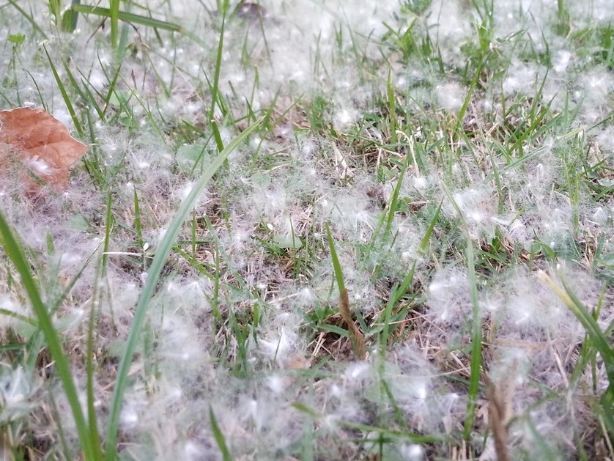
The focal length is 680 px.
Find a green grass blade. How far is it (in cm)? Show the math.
Pixel: (152, 285)
Opposite edges: (107, 456), (260, 122)
Apparent span = √((260 − 107)² + (456 − 122)²) = 367 px
Actual span ≈ 13.6 cm
Depth = focal length × actual span / apparent span = 680 × 13.6 / 367 = 25.2 cm
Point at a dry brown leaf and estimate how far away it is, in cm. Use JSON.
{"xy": [15, 145], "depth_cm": 35.3}
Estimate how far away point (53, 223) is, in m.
0.334
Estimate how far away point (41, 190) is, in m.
0.345
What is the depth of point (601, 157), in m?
0.378
